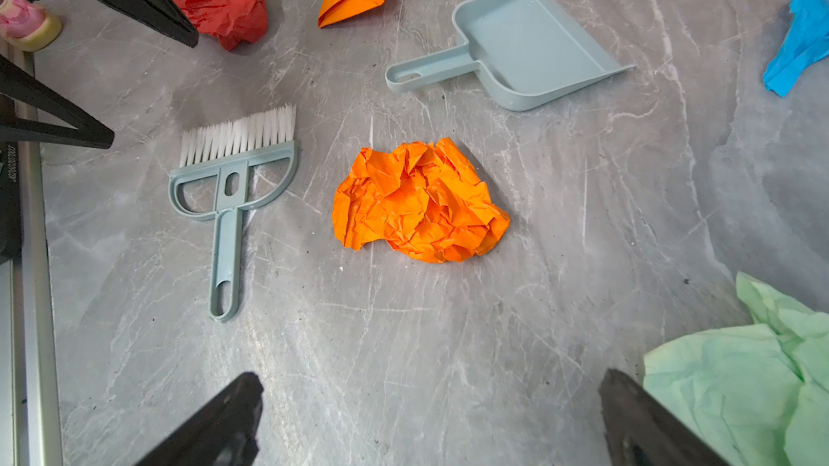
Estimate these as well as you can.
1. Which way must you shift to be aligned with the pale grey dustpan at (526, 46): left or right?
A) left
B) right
B) right
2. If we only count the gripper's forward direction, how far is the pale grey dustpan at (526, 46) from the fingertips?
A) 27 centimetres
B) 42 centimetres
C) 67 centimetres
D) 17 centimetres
A) 27 centimetres
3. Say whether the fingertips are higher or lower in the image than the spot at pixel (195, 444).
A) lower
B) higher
B) higher
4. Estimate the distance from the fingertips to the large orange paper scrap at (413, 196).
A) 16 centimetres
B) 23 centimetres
A) 16 centimetres
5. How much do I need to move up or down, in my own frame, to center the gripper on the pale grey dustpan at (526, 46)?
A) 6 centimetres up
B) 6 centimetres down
A) 6 centimetres up
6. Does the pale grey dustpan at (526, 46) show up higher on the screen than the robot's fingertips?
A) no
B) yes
B) yes
